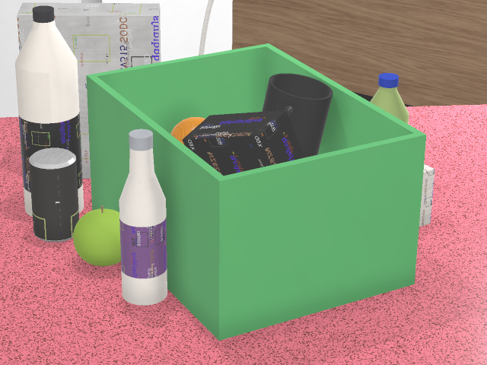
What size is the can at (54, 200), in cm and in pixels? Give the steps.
Actual size ~ 13.3 cm
Endpoints: (52, 148), (56, 242)
Size in the image = sqrt((56 - 52)**2 + (242 - 148)**2) = 94 px
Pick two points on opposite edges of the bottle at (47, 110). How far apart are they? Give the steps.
Actual size ~ 8.7 cm
Endpoints: (18, 112), (79, 108)
Size in the image = sqrt((79 - 18)**2 + (112 - 108)**2) = 61 px
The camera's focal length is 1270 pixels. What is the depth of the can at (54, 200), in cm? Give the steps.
Distance = focal length * actual size / size in the image = 1270 * 13.3 / 94 = 179.7 cm
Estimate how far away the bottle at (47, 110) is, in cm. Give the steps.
Distance = focal length * actual size / size in the image = 1270 * 8.7 / 61 = 181.1 cm
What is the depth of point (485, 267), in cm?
176.3
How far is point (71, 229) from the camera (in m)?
1.81
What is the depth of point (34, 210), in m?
1.80
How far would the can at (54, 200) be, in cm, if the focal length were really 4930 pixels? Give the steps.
Distance = focal length * actual size / size in the image = 4930 * 13.3 / 94 = 697.5 cm
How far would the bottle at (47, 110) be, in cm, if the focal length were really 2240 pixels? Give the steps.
Distance = focal length * actual size / size in the image = 2240 * 8.7 / 61 = 319.5 cm
